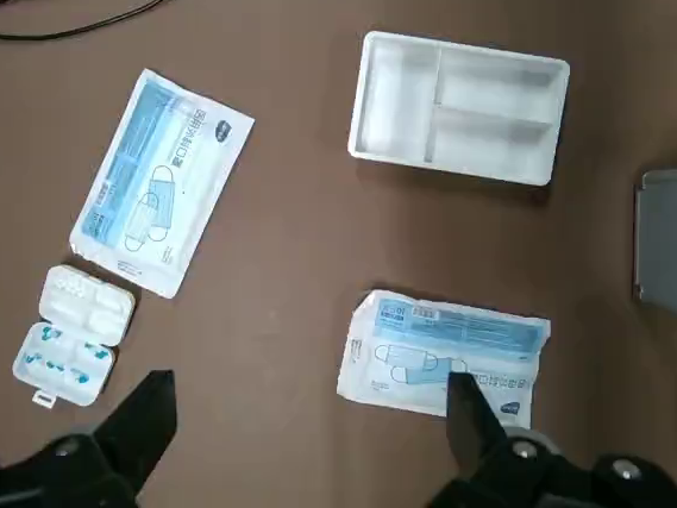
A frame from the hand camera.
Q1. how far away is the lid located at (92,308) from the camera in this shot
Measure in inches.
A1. 22.4 in

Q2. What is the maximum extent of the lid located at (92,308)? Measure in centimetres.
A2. 11.3 cm

